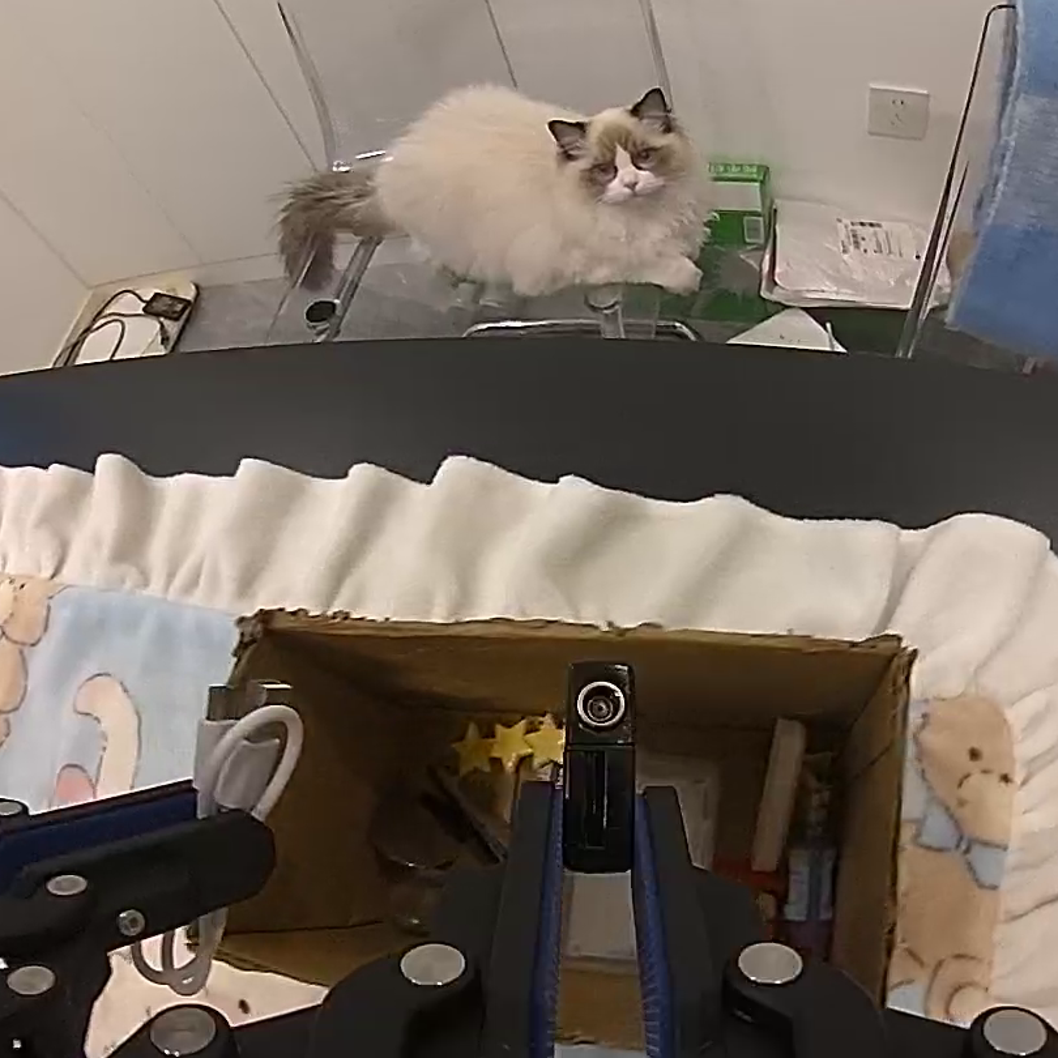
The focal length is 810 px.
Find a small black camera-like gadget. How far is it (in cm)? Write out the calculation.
Pixel: (601, 686)
Edges: (598, 661), (598, 871)
Size in the image = 871 − 661 = 210 px
Actual size ≈ 3.4 cm
Distance = focal length × actual size ÷ size in the image = 810 × 3.4 ÷ 210 = 13.1 cm
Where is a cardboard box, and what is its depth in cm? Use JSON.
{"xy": [333, 921], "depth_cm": 28.1}
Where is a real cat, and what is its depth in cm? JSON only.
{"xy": [529, 196], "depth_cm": 74.7}
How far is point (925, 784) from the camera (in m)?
0.296
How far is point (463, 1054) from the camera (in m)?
0.069
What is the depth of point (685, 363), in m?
0.403
